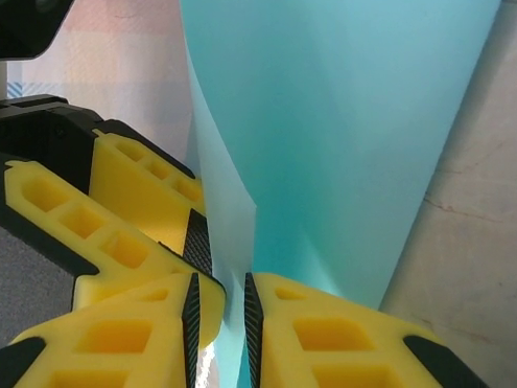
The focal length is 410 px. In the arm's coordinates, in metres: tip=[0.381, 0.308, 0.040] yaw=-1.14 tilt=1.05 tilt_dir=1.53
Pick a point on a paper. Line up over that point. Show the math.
Paper: at (357, 74)
Spot straight below the gripper: (304, 270)
Offset right in the image ≈ 0.016 m
Offset up in the image ≈ 0.049 m
Image right, in the arm's axes = (cos(yaw), sin(yaw)) = (cos(-1.14), sin(-1.14)) = (0.418, -0.909)
Image up, in the arm's axes = (-sin(yaw), cos(yaw)) = (0.909, 0.418)
Move = offset right × image right + offset up × image up = 0.016 × (0.418, -0.909) + 0.049 × (0.909, 0.418) = (0.051, 0.006) m
New position = tip + move = (0.381, 0.308) + (0.051, 0.006) = (0.432, 0.314) m
Distance to move = √(0.051² + 0.006²) = 0.051 m
Lined up to begin with (within 0.02 m)? 0.051 ≥ 0.02, so no
